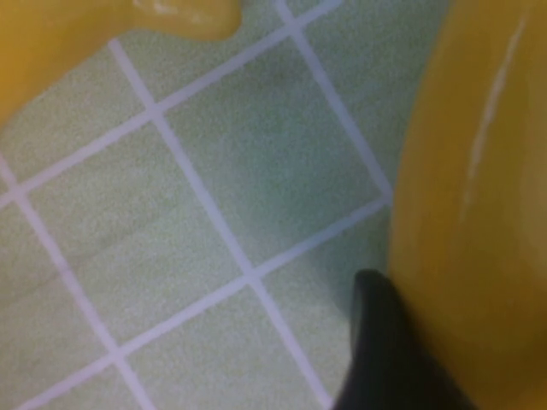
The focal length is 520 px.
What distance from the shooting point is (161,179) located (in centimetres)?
13.5

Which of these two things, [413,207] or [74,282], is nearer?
[413,207]

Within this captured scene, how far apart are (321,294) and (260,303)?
0.016 metres

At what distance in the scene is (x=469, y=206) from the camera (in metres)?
0.092

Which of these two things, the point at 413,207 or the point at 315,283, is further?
the point at 315,283

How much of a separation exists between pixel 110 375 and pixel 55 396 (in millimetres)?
16

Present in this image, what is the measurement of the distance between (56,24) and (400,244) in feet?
0.268

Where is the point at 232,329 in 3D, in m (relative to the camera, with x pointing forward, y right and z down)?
(0.135, -0.010, 0.029)

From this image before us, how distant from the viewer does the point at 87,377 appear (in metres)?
0.138

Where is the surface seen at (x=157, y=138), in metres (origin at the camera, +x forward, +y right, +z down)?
(0.134, -0.029, -0.020)

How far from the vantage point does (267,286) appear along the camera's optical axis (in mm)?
134

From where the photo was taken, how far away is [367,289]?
10.8 cm

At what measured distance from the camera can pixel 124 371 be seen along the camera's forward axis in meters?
0.137

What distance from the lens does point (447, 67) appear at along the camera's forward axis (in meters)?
0.096

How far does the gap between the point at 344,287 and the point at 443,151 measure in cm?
5.0

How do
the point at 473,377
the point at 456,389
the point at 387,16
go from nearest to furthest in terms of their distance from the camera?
1. the point at 456,389
2. the point at 473,377
3. the point at 387,16

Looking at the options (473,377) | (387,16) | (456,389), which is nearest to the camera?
(456,389)

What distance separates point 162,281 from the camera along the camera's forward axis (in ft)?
0.444

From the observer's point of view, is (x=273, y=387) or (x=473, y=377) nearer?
(x=473, y=377)

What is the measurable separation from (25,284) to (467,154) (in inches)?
4.45

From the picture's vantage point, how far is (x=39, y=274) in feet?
0.451

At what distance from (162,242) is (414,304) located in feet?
0.221

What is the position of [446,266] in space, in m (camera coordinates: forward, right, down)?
(0.094, 0.032, 0.009)
